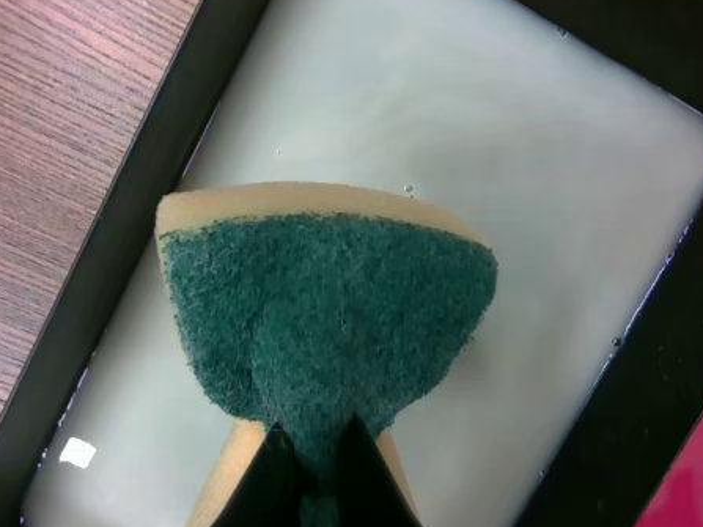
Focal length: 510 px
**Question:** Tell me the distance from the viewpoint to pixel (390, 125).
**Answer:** 18.1 cm.

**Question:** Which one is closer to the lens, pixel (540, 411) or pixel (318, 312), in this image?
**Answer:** Pixel (318, 312).

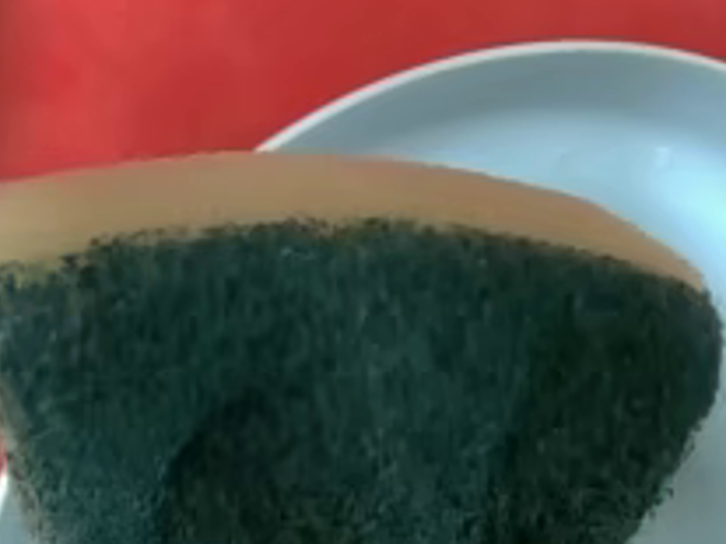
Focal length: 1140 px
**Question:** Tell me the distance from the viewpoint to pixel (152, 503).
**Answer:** 8.4 cm.

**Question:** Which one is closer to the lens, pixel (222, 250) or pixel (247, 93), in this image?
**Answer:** Pixel (222, 250).

